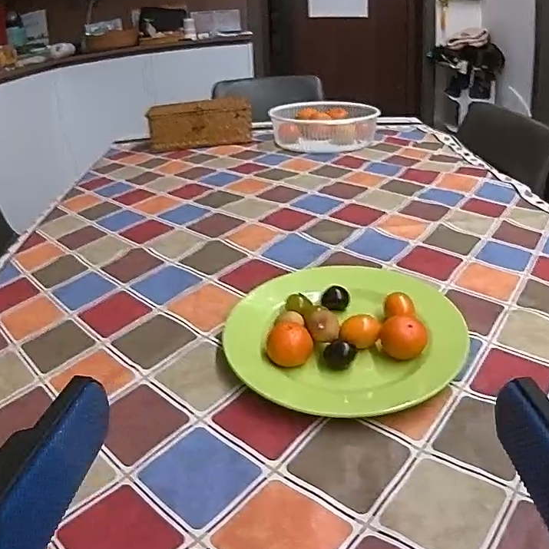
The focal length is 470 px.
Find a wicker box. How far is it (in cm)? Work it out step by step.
Location: (215, 120)
Edges: (149, 129), (251, 119)
Span in pixels = √((251 − 149)² + (129 − 119)²) = 102 px
Physical span ≈ 25.2 cm
Distance from the camera = focal length × physical span / span in pixels = 470 × 25.2 / 102 = 116.1 cm
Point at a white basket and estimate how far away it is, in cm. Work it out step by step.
Location: (355, 131)
Edges: (274, 128), (376, 125)
Span in pixels = √((376 − 274)² + (128 − 125)²) = 102 px
Physical span ≈ 23.3 cm
Distance from the camera = focal length × physical span / span in pixels = 470 × 23.3 / 102 = 107.4 cm
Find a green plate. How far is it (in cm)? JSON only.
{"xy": [377, 384], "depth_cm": 37.2}
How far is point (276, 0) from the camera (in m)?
2.311
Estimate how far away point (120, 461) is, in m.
0.305
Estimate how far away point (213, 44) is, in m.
1.977
